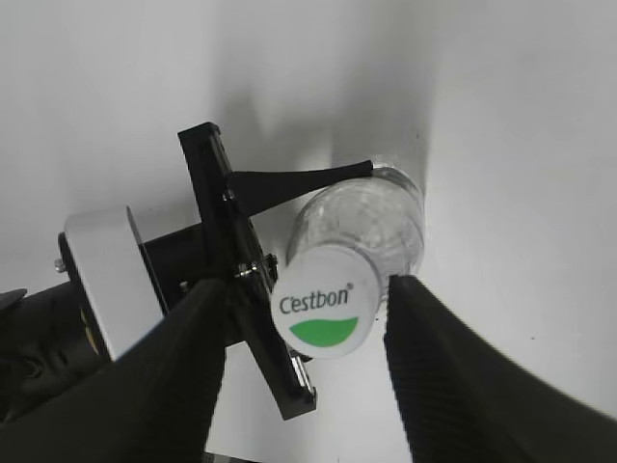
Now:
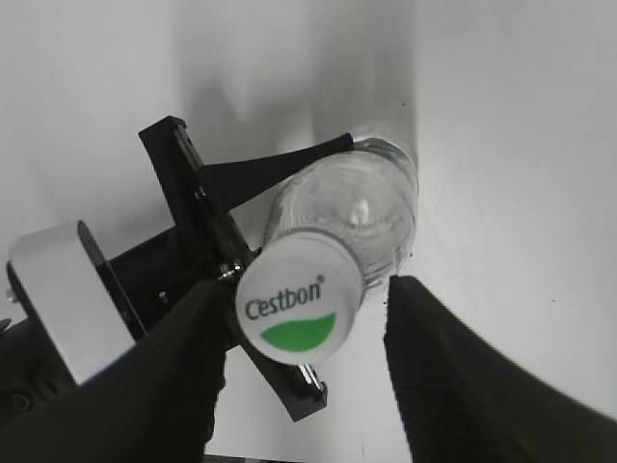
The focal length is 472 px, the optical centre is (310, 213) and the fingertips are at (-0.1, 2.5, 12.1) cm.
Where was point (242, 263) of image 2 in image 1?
[259, 265]
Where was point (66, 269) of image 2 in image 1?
[114, 247]
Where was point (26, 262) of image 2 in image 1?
[79, 236]
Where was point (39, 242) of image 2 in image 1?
[92, 219]
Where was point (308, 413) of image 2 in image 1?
[298, 413]
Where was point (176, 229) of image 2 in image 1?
[202, 225]
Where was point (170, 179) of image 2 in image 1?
[201, 180]
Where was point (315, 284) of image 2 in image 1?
[344, 290]
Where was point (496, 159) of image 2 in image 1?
[497, 198]
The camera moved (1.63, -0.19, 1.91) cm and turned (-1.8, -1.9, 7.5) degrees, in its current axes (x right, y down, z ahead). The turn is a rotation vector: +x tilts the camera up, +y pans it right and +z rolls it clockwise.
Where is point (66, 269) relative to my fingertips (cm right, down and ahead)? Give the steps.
Match in image 1: (114, 247)
Lens distortion: small
Without the rotation = (114, 247) rotated by (1.8, 1.9, -7.5) degrees = (138, 256)
Shift in x = 138 − 66 = 72 px
Pixels from centre = 138 − 310 = -172 px
Depth = (focal length × move right − pixels from centre × move ahead) ÷ shift = (472 × 1.63 − (-172) × 1.91) ÷ 72 = (769.36 − (-328.52)) ÷ 72 = 1097.88 ÷ 72 = 15.2 cm
Right of the camera = (x − centre x) × depth ÷ focal length = (66 − 310) × 15.2 ÷ 472 = -7.9 cm
Down from the camera = (y − centre y) × depth ÷ focal length = (269 − 213) × 15.2 ÷ 472 = 1.8 cm
From the fingertips = (right, down, depth) − fingertips = (-7.9, 1.8, 15.2) − (-0.1, 2.5, 12.1) = (-7.8, -0.7, 3.1) cm
Between the fingers? no
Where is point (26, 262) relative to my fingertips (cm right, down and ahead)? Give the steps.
Match in image 1: (79, 236)
Lens distortion: small
Without the rotation = (79, 236) rotated by (1.8, 1.9, -7.5) degrees = (102, 249)
Shift in x = 102 − 26 = 76 px
Pixels from centre = 102 − 310 = -208 px
Depth = (focal length × move right − pixels from centre × move ahead) ÷ shift = (472 × 1.63 − (-208) × 1.91) ÷ 76 = (769.36 − (-397.28)) ÷ 76 = 1166.64 ÷ 76 = 15.4 cm
Right of the camera = (x − centre x) × depth ÷ focal length = (26 − 310) × 15.4 ÷ 472 = -9.3 cm
Down from the camera = (y − centre y) × depth ÷ focal length = (262 − 213) × 15.4 ÷ 472 = 1.6 cm
From the fingertips = (right, down, depth) − fingertips = (-9.3, 1.6, 15.4) − (-0.1, 2.5, 12.1) = (-9.2, -0.9, 3.3) cm
Between the fingers? no
